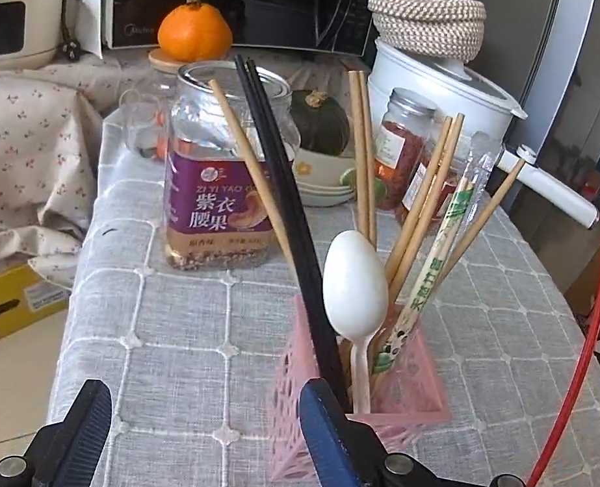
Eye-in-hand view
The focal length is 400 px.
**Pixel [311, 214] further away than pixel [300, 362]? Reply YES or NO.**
YES

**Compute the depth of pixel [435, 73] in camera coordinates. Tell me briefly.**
0.459m or so.

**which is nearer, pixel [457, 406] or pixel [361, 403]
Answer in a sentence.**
Pretty sure it's pixel [361, 403].

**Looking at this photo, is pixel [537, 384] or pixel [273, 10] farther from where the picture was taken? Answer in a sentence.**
I'd go with pixel [273, 10].

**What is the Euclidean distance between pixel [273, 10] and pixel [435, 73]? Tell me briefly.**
Roughly 0.263m.

